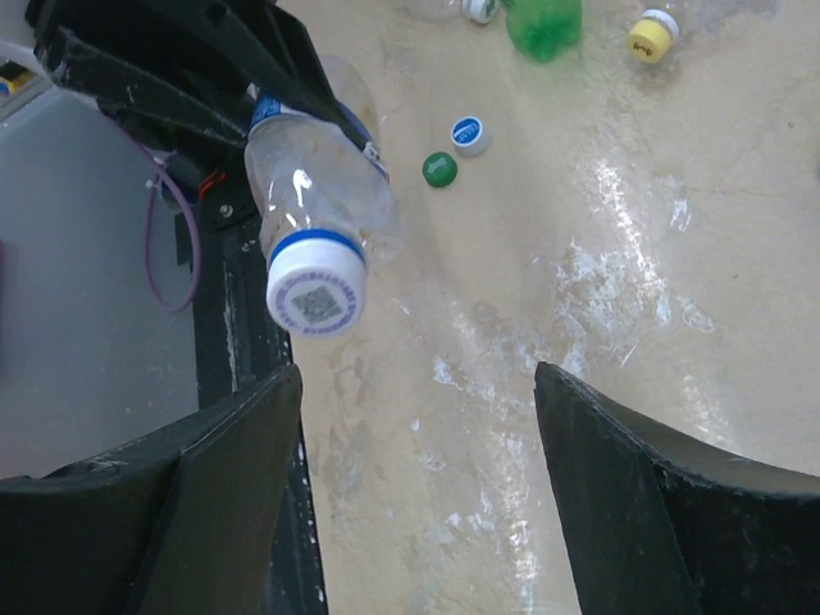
> remaining TCP advance to the green cap at pixel (440, 169)? [metres]
0.29 meters.
> Along the gripper's forward direction, how far do the fingertips have left to the yellow cap at pixel (650, 39)? [metres]
0.29 meters.
> Which way, and how far, should the hand shift sideways to be centered on the white cap at pixel (317, 274)? [metres]
0.03 meters left.
> Right or left: which way to slide the gripper toward the green cap at pixel (440, 169)?
Right.
> The yellow cap at pixel (650, 39), left of the hand or right of it?
Right.
